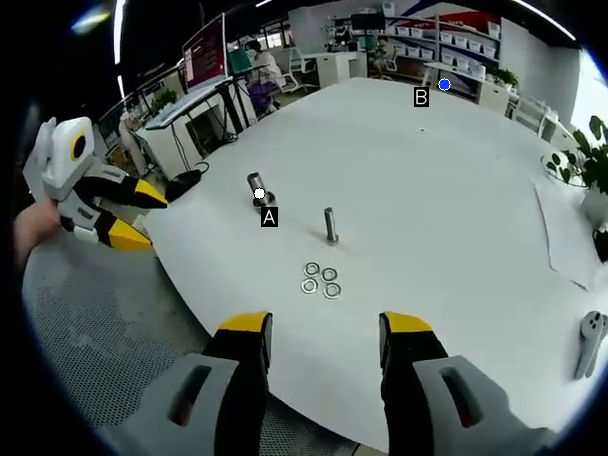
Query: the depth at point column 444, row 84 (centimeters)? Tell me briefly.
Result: Maybe 320.0cm.
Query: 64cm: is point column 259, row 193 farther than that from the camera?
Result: no
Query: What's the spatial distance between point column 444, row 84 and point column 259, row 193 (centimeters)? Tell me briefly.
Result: Around 549.5cm.
